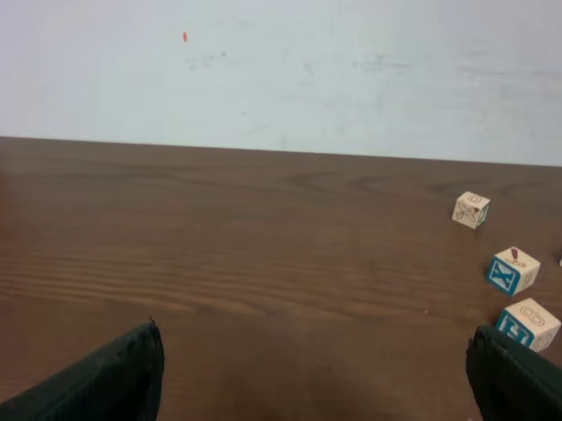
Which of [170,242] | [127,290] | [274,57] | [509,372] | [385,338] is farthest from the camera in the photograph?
[274,57]

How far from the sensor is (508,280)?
330 millimetres

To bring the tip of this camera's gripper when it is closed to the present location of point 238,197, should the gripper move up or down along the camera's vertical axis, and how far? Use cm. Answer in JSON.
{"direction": "up", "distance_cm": 5.1}

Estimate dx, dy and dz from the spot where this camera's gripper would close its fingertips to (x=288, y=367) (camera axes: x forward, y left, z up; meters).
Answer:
(0.185, 0.002, -0.082)

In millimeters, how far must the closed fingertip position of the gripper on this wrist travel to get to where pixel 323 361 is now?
205

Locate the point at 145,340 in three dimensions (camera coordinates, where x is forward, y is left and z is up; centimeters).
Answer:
(9.0, 3.1, -3.0)

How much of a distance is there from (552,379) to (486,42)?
57.6 centimetres

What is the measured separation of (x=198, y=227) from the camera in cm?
44.2

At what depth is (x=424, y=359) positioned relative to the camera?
0.920 feet

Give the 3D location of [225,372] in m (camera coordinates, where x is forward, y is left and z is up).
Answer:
(0.278, 0.040, -0.117)

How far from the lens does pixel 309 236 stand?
1.383 feet

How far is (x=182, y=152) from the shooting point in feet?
2.05

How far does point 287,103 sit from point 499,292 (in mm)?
403

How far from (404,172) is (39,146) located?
1.912ft

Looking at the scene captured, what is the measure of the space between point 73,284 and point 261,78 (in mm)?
378

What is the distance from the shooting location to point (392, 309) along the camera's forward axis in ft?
1.06

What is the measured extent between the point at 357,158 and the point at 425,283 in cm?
29.8

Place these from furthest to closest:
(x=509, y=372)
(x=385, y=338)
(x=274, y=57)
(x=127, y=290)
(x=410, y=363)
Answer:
(x=274, y=57), (x=127, y=290), (x=385, y=338), (x=410, y=363), (x=509, y=372)

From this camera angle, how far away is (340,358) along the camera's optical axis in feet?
0.93

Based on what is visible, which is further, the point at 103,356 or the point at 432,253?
the point at 432,253

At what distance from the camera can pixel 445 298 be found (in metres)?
0.33

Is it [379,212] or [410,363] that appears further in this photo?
[379,212]

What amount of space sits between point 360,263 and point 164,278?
0.19 meters

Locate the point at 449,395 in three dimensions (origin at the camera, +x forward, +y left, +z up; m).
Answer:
(0.255, -0.118, -0.130)

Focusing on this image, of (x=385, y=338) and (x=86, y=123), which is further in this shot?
(x=86, y=123)

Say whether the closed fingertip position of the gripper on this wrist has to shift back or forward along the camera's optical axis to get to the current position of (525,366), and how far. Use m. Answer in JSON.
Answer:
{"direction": "back", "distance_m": 0.028}

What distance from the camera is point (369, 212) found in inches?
18.24
